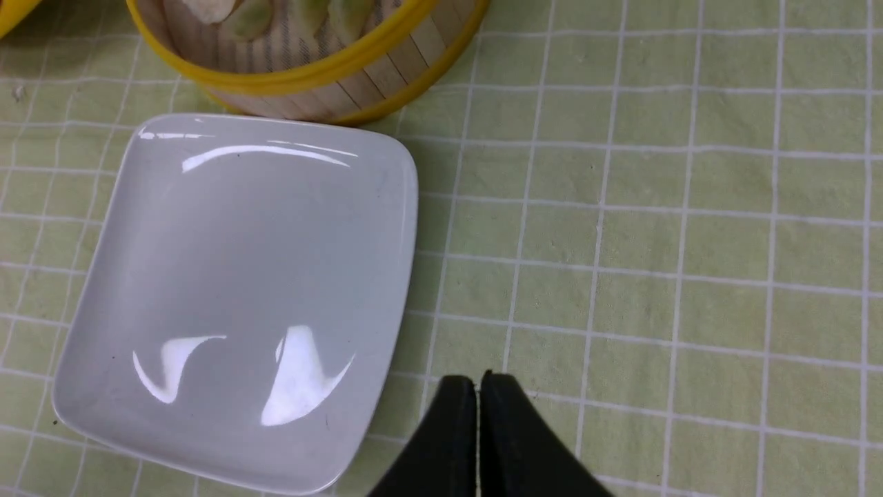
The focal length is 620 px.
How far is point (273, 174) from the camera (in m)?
0.445
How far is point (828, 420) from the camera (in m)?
0.325
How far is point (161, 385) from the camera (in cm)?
43.3
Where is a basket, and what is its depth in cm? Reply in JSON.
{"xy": [332, 76], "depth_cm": 38.3}
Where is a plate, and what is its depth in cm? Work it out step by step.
Position in the image: (234, 275)
Edges: (190, 472), (299, 123)
Apparent span = √((299 − 190)² + (472 − 123)²) = 366 px
Real span ≈ 24.0 cm
Depth = focal length × real span ÷ apparent span = 620 × 24.0 ÷ 366 = 40.7 cm
